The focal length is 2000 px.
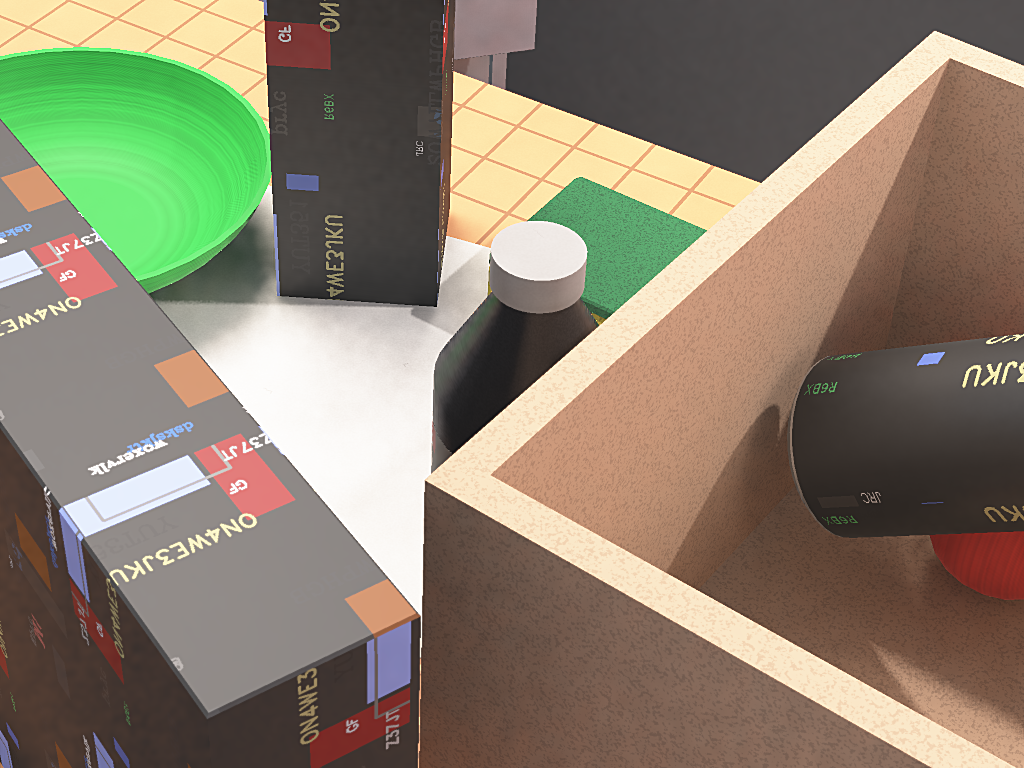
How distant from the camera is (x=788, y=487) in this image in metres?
0.786

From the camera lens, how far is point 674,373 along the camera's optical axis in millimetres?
632

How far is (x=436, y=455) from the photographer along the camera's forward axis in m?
0.667

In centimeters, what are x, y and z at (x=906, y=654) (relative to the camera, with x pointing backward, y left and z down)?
(-72.9, -14.4, 9.8)

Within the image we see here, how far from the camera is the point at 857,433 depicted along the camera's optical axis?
680 mm

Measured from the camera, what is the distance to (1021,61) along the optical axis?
2166 millimetres

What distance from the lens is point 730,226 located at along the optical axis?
2.100ft

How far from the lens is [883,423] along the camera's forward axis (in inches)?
26.50

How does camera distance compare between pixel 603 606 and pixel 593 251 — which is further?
pixel 593 251

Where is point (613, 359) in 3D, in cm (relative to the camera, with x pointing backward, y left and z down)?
(-59.0, -3.0, -0.7)

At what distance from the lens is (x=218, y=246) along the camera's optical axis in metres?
0.832

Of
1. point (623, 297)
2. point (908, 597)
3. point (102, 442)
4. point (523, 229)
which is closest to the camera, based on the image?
point (102, 442)

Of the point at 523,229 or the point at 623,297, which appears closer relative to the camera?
the point at 523,229

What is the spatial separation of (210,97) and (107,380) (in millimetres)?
426

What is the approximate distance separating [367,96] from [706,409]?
0.704 ft

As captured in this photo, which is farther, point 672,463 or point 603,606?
point 672,463

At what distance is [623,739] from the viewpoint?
55.7cm

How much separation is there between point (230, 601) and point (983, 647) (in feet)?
1.192

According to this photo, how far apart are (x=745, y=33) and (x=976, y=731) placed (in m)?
1.566

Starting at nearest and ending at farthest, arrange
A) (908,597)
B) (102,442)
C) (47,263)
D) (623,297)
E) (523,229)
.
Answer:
(102,442) < (47,263) < (523,229) < (908,597) < (623,297)

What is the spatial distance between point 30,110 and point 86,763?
450 mm

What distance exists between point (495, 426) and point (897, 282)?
27.5 cm

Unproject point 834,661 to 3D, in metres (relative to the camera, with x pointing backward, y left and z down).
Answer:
(-0.725, -0.117, 0.100)
